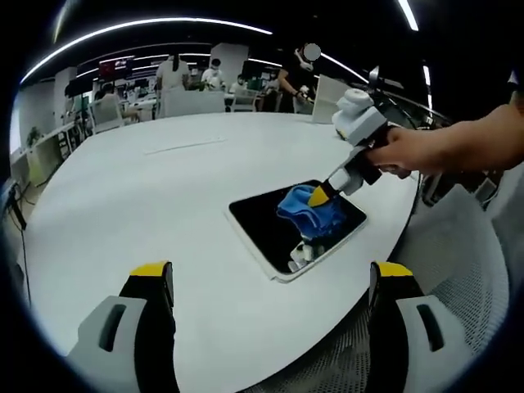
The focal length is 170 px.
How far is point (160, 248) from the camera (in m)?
0.205
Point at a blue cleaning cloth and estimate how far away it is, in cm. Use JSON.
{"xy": [317, 221], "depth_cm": 27.2}
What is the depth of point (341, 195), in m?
0.376
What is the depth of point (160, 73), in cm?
152.6
